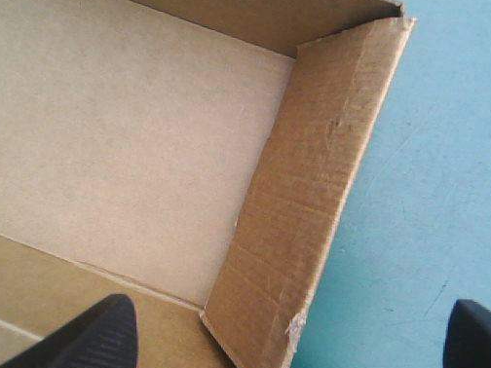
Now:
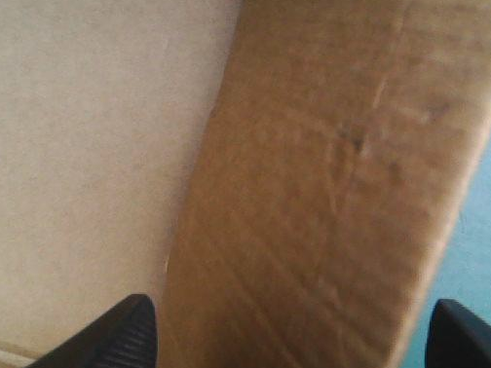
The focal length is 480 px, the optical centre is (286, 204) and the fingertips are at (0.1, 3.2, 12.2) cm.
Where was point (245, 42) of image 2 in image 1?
[288, 102]
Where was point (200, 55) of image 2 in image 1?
[260, 115]
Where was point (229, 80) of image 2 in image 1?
[279, 121]
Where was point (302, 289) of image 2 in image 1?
[314, 182]
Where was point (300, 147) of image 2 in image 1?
[314, 133]
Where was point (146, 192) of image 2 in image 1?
[224, 188]
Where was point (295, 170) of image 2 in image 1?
[312, 142]
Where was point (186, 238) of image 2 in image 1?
[250, 201]
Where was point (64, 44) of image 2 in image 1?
[188, 108]
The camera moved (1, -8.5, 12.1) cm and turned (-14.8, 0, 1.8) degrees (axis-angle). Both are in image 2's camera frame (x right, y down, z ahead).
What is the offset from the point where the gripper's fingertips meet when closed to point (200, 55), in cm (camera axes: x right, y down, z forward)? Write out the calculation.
In image 1: (260, 115)
Lens distortion: small
Corrected for the turn = (260, 115) rotated by (14.8, 0, -1.8) degrees = (253, -22)
Shift in y = -22 − 55 = -77 px
Pixels from centre = -22 − 204 = -226 px
Depth = (focal length × move down − pixels from centre × move ahead) ÷ shift = (480 × (-8.5) − (-226) × 12.1) ÷ (-77) = (-4080 − (-2734.6)) ÷ (-77) = -1345.4 ÷ (-77) = 17.5 cm
Right of the camera = (x − centre x) × depth ÷ focal length = (200 − 286) × 17.5 ÷ 480 = -3.1 cm
Down from the camera = (y − centre y) × depth ÷ focal length = (55 − 204) × 17.5 ÷ 480 = -5.4 cm
Offset = (right, down, depth) − fingertips = (-3.1, -5.4, 17.5) − (0.1, 3.2, 12.2) = (-3.2, -8.6, 5.3) cm
Between the fingers? no
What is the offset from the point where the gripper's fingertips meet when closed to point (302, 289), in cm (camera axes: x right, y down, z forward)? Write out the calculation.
In image 1: (314, 182)
Lens distortion: small
Corrected for the turn = (314, 182) rotated by (14.8, 0, -1.8) degrees = (313, 52)
Shift in y = 52 − 289 = -237 px
Pixels from centre = 52 − 204 = -152 px
Depth = (focal length × move down − pixels from centre × move ahead) ÷ shift = (480 × (-8.5) − (-152) × 12.1) ÷ (-237) = (-4080 − (-1839.2)) ÷ (-237) = -2240.8 ÷ (-237) = 9.5 cm
Right of the camera = (x − centre x) × depth ÷ focal length = (302 − 286) × 9.5 ÷ 480 = 0.3 cm
Down from the camera = (y − centre y) × depth ÷ focal length = (289 − 204) × 9.5 ÷ 480 = 1.7 cm
Offset = (right, down, depth) − fingertips = (0.3, 1.7, 9.5) − (0.1, 3.2, 12.2) = (0.2, -1.5, -2.7) cm
Between the fingers? no
